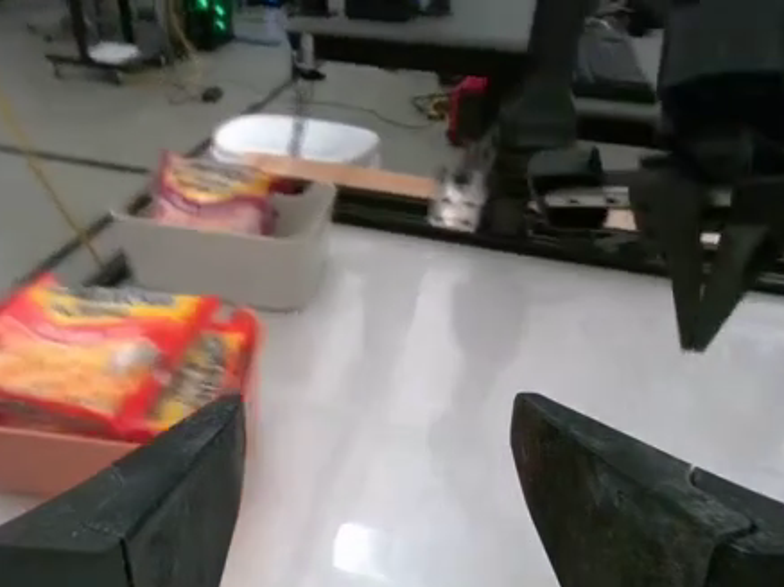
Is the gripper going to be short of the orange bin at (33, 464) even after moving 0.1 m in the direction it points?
yes
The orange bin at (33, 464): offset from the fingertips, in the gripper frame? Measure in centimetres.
18.5 to the left, 13.5 down and 19.5 forward
